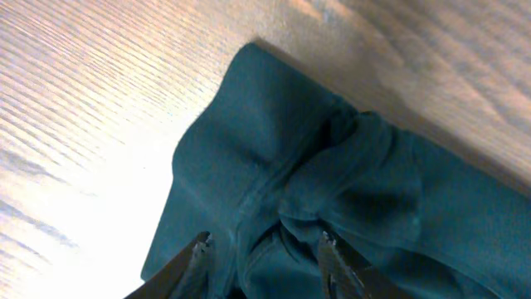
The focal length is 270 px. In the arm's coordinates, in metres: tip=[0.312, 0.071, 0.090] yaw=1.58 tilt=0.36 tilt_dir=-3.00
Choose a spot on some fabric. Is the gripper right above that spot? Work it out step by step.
Fabric: at (294, 164)
Going straight down, the gripper lands at: (272, 188)
Error right in the picture ~ 0.014 m
Error up in the picture ~ 0.015 m
Picture right, in the arm's axes = (cos(yaw), sin(yaw)) = (cos(1.58), sin(1.58)) = (-0.009, 1.000)
Picture up, in the arm's axes = (-sin(yaw), cos(yaw)) = (-1.000, -0.009)
Move = error right * picture right + error up * picture up = 0.014 * (-0.009, 1.000) + 0.015 * (-1.000, -0.009) = (-0.015, 0.014) m
New position = tip + move = (0.312, 0.071) + (-0.015, 0.014) = (0.297, 0.085) m
Length of the move = sqrt((-0.015)**2 + 0.014**2) = 0.021 m
Lined up (within 0.02 m)? 0.021 >= 0.02, so no
